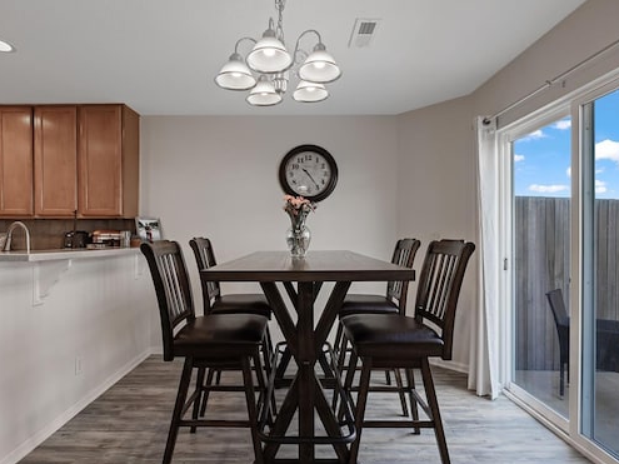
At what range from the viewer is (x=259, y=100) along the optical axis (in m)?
2.39

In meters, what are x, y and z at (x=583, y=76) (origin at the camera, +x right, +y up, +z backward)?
(1.43, 0.81, -2.21)

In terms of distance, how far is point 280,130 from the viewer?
163 inches

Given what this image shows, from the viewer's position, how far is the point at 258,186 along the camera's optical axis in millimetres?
4122

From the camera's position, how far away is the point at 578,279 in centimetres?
230

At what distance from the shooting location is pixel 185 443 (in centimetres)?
224

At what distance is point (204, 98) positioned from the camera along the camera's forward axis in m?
3.61

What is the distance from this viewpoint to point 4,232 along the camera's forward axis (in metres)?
4.07

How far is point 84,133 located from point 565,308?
4.10 meters

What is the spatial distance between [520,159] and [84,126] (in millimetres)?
3742

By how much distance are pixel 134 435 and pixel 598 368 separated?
2606mm

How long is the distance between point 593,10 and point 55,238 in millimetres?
4602

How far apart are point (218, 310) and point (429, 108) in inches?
107

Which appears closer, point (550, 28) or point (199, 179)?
point (550, 28)

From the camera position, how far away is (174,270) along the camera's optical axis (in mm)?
1994

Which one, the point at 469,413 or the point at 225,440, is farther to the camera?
the point at 469,413

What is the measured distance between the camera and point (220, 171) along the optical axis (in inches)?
162

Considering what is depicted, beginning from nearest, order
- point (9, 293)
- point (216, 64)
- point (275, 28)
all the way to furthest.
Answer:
point (9, 293) < point (275, 28) < point (216, 64)

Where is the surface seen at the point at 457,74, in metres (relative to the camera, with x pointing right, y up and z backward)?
(1.11, 1.19, -3.14)

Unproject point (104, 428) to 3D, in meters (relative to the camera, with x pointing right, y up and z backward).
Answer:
(-1.24, -1.19, -2.41)

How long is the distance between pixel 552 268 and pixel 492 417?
104cm

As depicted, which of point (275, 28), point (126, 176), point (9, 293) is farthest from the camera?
point (126, 176)
